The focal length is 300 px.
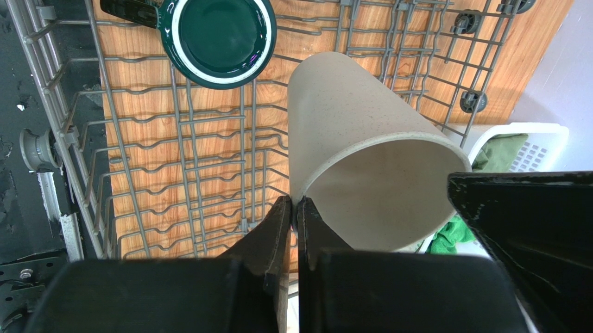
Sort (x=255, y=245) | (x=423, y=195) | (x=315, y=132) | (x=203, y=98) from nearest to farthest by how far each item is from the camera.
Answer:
(x=255, y=245) < (x=315, y=132) < (x=423, y=195) < (x=203, y=98)

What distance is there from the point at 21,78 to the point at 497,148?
2.145 feet

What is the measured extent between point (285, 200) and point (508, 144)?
56.9cm

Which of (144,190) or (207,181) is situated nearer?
(144,190)

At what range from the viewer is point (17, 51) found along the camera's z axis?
234 millimetres

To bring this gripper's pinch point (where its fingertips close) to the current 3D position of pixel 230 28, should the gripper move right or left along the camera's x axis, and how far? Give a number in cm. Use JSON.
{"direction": "left", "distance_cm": 4.3}

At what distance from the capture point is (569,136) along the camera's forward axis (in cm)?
52.3

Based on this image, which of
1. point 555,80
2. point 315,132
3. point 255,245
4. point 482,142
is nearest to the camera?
point 255,245

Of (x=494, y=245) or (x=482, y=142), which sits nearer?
(x=494, y=245)

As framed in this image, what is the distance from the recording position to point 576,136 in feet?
1.69

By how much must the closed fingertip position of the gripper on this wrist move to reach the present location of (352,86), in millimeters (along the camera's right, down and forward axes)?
(32, -59, 7)

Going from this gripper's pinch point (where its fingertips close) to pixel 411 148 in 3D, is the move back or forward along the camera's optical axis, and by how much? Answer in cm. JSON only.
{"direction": "forward", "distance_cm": 2.8}

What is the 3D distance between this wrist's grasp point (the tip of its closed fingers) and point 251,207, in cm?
27.5

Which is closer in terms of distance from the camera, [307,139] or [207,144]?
[307,139]

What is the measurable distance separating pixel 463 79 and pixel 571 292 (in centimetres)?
48.3

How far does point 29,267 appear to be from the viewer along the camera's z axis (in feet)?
1.07

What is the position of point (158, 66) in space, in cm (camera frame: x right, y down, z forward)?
(-12.9, -9.5, 28.5)

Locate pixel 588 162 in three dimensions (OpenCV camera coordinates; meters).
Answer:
(0.502, -0.005, 0.503)

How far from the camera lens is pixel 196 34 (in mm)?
200

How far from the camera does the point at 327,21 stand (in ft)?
1.10

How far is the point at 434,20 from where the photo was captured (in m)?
0.40

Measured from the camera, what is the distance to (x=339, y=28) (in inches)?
13.36

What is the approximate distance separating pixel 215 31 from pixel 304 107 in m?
0.09

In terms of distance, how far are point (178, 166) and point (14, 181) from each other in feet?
0.48

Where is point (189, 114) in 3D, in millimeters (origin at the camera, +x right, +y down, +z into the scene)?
(-108, -54, 310)

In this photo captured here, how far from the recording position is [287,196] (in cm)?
13.4

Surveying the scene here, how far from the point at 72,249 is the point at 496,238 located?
404 mm
